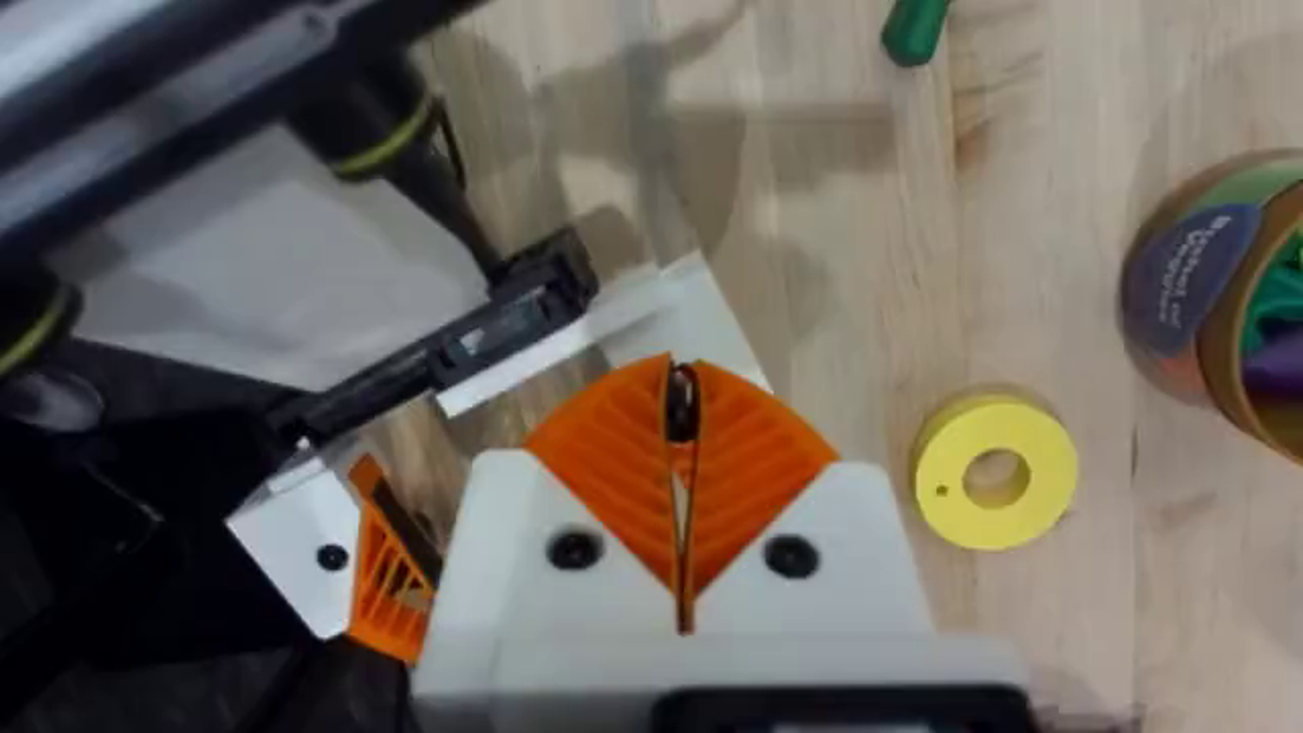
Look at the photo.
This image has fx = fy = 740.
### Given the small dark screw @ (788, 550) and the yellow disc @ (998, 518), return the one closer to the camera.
The small dark screw.

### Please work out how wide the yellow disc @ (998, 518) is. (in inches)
3.5 in.

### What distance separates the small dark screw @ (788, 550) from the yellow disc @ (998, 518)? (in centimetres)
33.1 cm.

